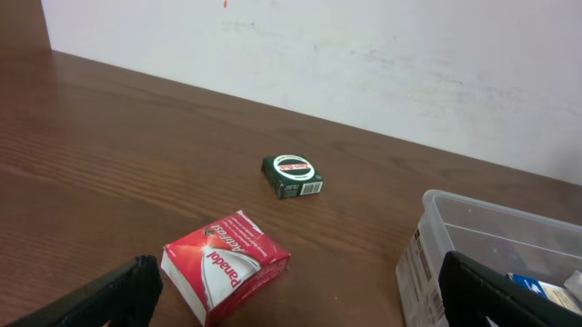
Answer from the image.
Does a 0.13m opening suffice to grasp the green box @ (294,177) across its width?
yes
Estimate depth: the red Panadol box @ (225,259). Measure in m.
0.241m
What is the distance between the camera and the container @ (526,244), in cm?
29.5cm
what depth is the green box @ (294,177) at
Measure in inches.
14.8in
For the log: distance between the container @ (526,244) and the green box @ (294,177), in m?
0.256m
